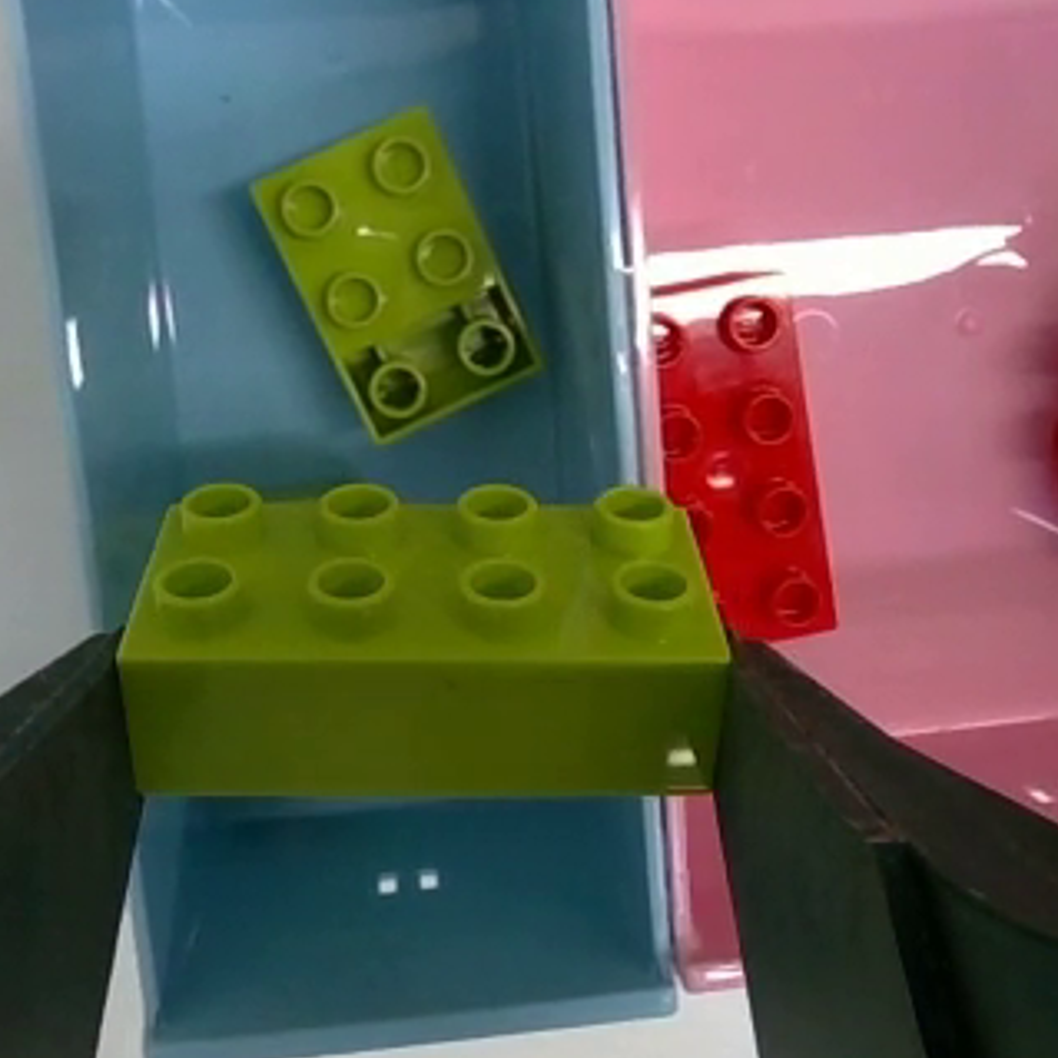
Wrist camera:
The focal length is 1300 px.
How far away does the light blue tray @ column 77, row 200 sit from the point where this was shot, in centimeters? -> 17.7 centimeters
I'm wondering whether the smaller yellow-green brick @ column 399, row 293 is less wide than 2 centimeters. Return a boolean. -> false
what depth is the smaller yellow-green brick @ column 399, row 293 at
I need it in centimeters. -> 21.3 centimeters
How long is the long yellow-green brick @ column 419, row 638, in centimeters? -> 6.2 centimeters
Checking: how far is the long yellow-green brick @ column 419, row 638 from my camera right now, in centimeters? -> 13.4 centimeters
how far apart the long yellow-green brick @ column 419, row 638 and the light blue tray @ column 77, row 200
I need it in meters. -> 0.085 meters
